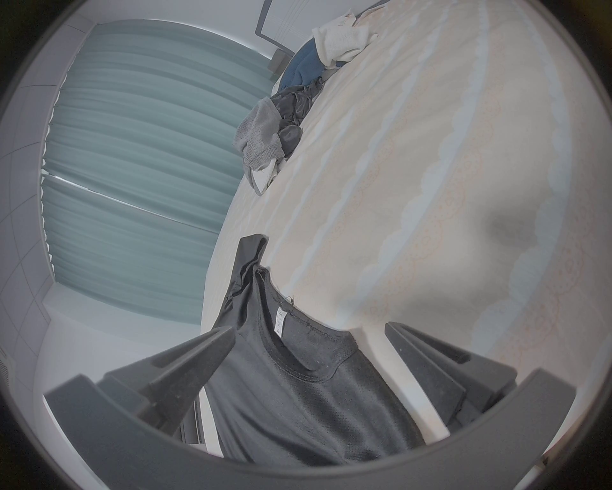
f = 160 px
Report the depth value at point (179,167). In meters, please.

1.141 meters

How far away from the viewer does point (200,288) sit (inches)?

73.1 inches

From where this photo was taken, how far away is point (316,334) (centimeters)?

13.6 centimeters

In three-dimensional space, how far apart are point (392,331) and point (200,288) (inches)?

90.9 inches

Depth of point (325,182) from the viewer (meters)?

0.195 meters

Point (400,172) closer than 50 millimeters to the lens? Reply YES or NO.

NO

